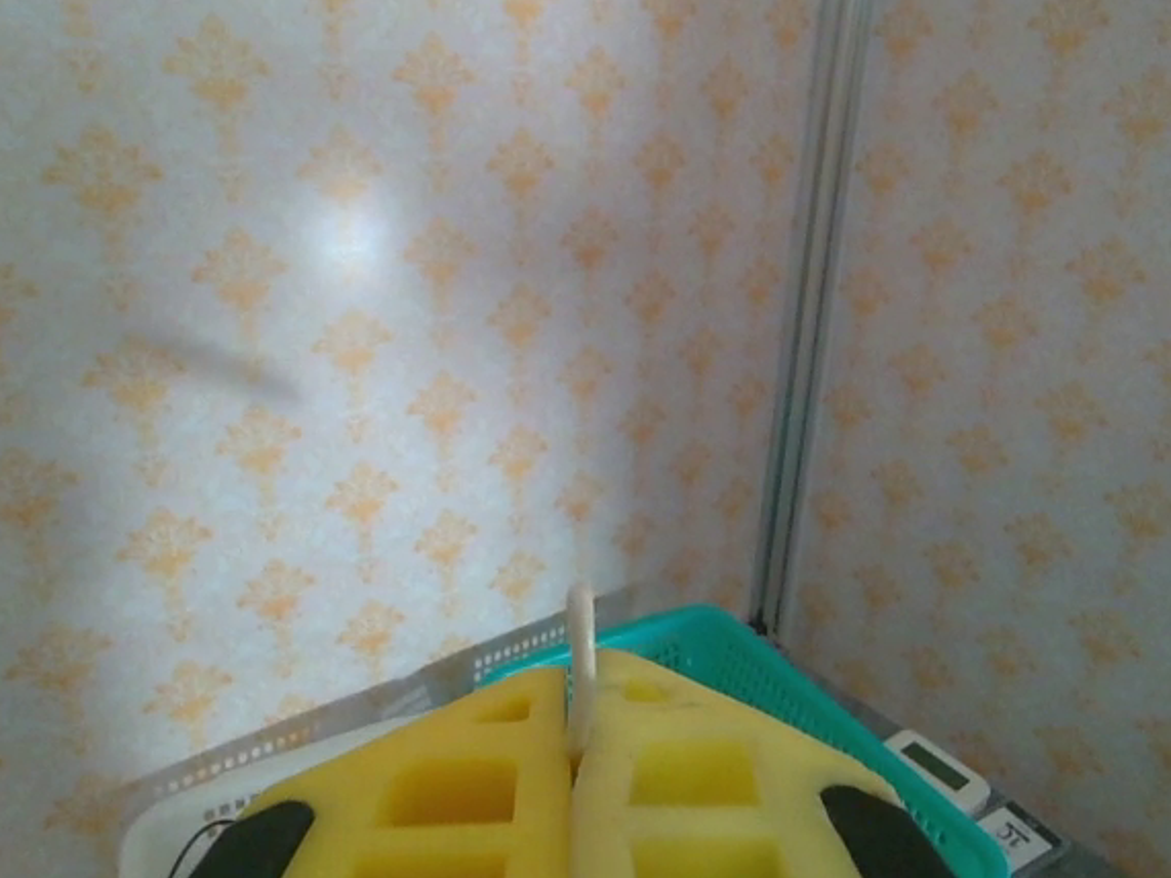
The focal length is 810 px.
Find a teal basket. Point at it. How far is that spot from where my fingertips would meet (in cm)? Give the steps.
Where the fingertips would meet: at (588, 698), depth: about 9.4 cm
Teal basket: at (700, 643), depth: about 79.4 cm
Forward = object depth - fingertip depth = 79.4 - 9.4 = 70.0 cm
Right of the fingertips: about 11.9 cm
Down from the fingertips: about 20.5 cm
Straight-line distance = sqrt(forward^2 + right^2 + down^2) = sqrt(70.0^2 + 11.9^2 + 20.5^2) = 73.9 cm
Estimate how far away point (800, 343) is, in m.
0.857
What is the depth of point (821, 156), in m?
0.794
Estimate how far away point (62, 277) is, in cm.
46.6
